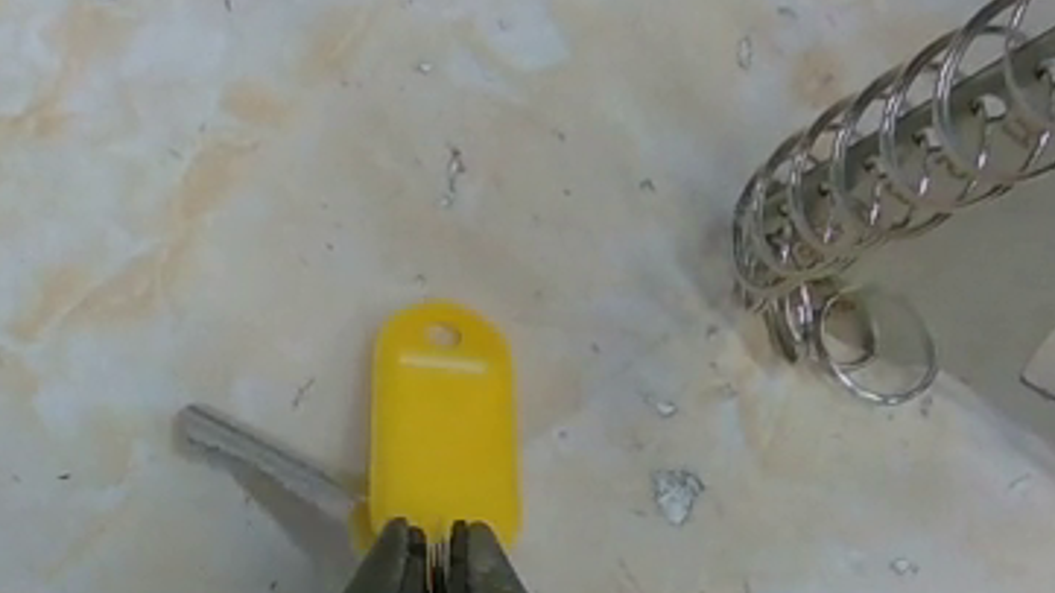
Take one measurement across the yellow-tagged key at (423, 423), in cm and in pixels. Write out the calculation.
Actual span ≈ 2.2 cm
Edges: (372, 423), (515, 423)
Span in pixels = 515 − 372 = 143 px
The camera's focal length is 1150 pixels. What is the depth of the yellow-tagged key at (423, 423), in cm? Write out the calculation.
Distance from the camera = focal length × actual span / span in pixels = 1150 × 2.2 / 143 = 17.7 cm
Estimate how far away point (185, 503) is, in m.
0.172
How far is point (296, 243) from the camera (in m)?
0.186
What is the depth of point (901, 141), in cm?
13.9
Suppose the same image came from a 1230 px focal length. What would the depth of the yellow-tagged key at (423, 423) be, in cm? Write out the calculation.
Distance from the camera = focal length × actual span / span in pixels = 1230 × 2.2 / 143 = 18.9 cm
